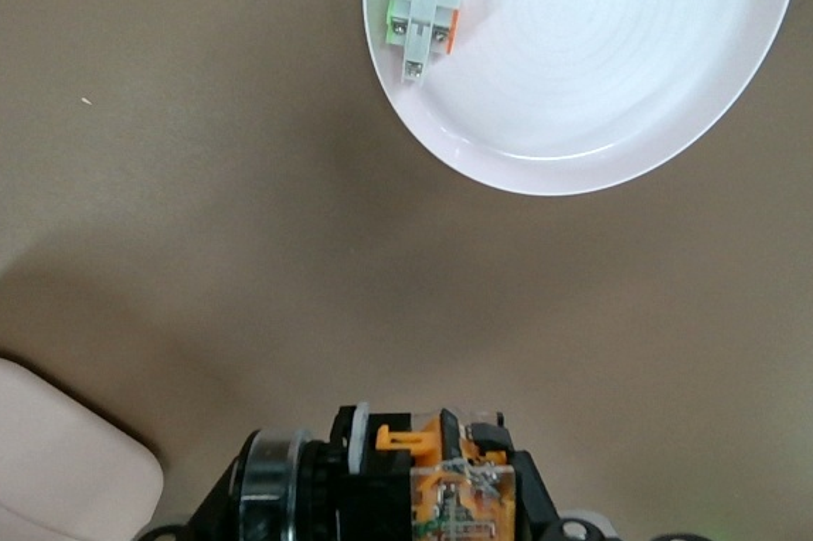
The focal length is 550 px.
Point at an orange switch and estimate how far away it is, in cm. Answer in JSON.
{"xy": [449, 519], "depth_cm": 12.4}
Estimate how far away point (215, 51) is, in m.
0.281
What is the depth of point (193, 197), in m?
0.330
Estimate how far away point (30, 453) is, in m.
0.376
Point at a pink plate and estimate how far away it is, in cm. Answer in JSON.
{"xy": [643, 102], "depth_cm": 27.8}
